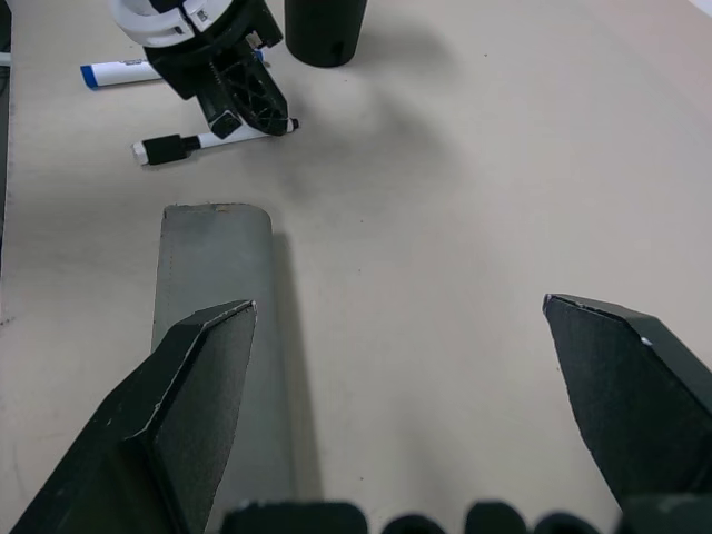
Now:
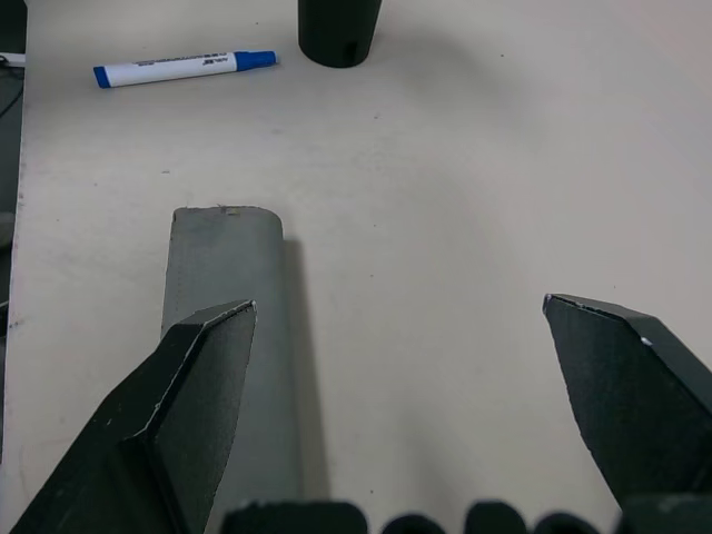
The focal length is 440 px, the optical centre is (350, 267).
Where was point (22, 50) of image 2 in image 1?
[7, 49]
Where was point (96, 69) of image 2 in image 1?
[83, 68]
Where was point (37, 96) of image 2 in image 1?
[23, 95]
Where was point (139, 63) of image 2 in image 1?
[126, 62]
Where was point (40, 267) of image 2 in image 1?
[30, 265]
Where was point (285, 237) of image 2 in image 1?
[274, 233]
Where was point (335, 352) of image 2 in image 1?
[324, 345]
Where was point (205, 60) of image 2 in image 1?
hidden
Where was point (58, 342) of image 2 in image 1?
[49, 338]
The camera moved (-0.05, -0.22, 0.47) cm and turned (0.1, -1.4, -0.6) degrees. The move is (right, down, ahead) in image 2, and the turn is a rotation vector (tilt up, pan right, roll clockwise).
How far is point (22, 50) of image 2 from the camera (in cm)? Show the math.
Same point in image 1: (7, 49)
Lens distortion: small
With the camera's turn undone = (7, 49) rotated by (-0.1, 1.4, 0.6) degrees = (26, 50)
Disparity in x = 26 - 22 = 4 px, too small to triangulate
Depth by eye: about 29.6 cm
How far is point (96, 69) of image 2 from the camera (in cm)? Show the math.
Same point in image 1: (83, 68)
Lens distortion: small
With the camera's turn undone = (83, 68) rotated by (-0.1, 1.4, 0.6) degrees = (100, 69)
Disparity in x = 100 - 96 = 4 px, too small to triangulate
Depth by eye: about 27.7 cm
